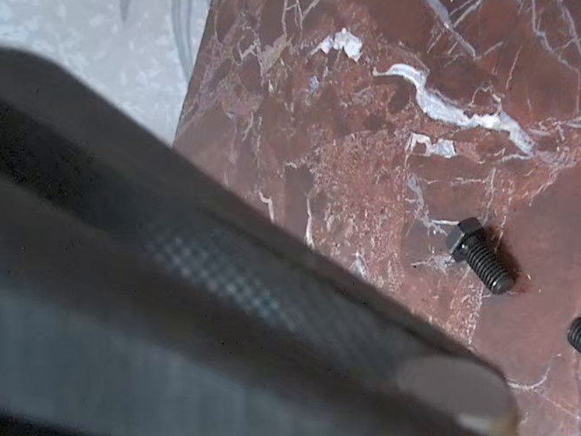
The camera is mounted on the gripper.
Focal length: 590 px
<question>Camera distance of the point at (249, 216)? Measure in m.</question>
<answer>0.078 m.</answer>
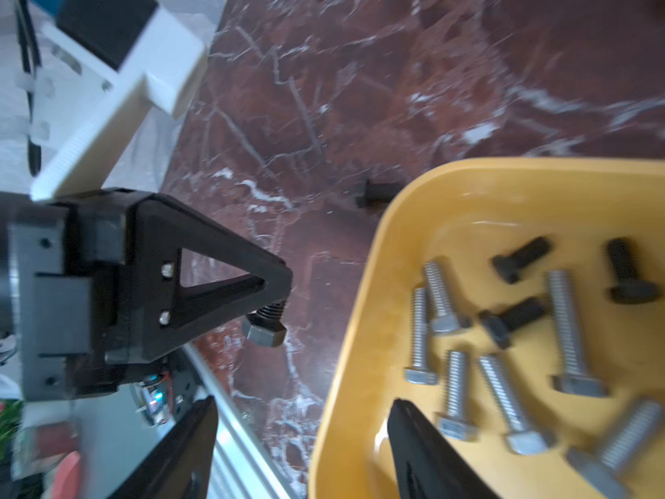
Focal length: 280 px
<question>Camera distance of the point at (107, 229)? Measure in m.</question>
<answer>0.091 m.</answer>
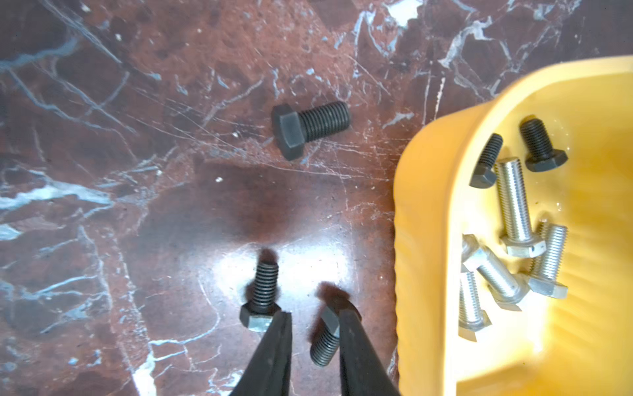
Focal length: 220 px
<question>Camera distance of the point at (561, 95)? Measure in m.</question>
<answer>0.116 m.</answer>
